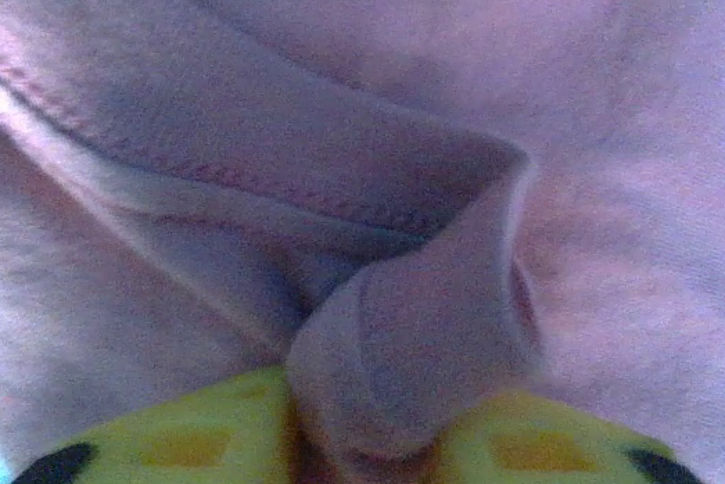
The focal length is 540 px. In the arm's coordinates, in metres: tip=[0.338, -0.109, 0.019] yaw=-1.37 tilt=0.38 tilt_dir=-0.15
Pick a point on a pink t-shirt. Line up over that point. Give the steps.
Pink t-shirt: pixel (394, 350)
Spot straight below the gripper: (359, 394)
Error right in the picture ≈ 0.003 m
Error up in the picture ≈ 0.018 m
Picture right, in the arm's axes = (cos(yaw), sin(yaw)) = (cos(-1.37), sin(-1.37)) = (0.199, -0.980)
Picture up, in the arm's axes = (-sin(yaw), cos(yaw)) = (0.980, 0.199)
Move = error right × picture right + error up × picture up = 0.003 × (0.199, -0.980) + 0.018 × (0.980, 0.199) = (0.018, 0.001) m
New position = tip + move = (0.338, -0.109) + (0.018, 0.001) = (0.356, -0.108) m
Distance to move = √(0.018² + 0.001²) = 0.018 m
Lined up before moving (within 0.02 m)? 0.018 < 0.02, so yes
